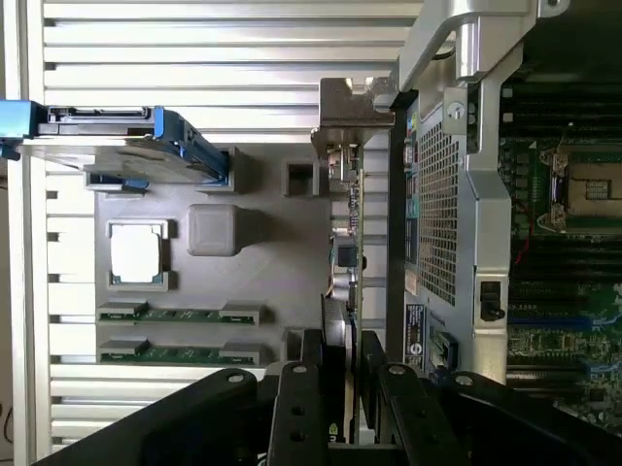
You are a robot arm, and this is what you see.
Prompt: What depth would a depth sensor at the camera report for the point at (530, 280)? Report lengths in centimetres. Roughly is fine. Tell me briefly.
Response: 33cm, roughly.

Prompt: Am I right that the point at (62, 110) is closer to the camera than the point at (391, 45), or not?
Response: yep

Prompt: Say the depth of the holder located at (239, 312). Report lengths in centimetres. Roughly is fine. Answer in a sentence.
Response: It's about 33cm away.

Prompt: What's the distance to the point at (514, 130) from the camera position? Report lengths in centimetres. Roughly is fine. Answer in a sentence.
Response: It's about 33cm away.

